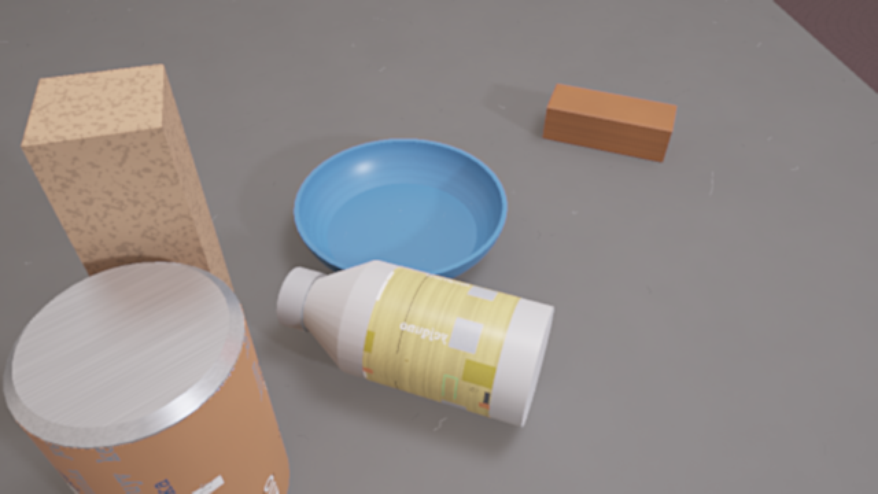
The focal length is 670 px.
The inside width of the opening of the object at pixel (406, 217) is 4.7in.
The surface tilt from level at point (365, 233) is 0 degrees.
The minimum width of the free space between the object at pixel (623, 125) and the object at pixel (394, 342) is 7.3in.
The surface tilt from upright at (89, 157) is 0 degrees.
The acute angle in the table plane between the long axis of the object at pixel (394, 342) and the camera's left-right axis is 19 degrees.
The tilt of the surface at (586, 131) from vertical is 0 degrees.
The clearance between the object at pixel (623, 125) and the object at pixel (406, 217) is 3.0in.
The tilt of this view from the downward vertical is 45 degrees.
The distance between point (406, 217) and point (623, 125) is 6.4in.
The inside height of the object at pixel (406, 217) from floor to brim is 0.9in.
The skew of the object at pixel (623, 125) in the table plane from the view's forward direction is 71 degrees.
